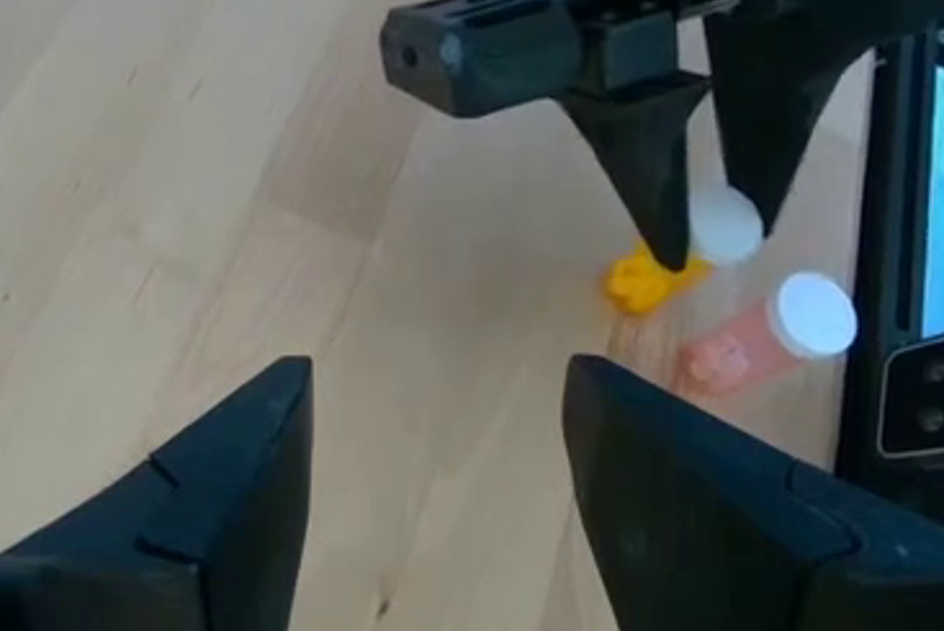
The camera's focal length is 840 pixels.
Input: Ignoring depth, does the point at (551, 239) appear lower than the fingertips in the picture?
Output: no
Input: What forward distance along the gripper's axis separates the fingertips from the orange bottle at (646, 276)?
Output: 18.4 cm
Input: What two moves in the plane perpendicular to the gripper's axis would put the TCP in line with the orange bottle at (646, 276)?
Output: 9.5 cm to the right; 5.4 cm down
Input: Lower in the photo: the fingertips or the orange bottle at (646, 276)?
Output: the fingertips
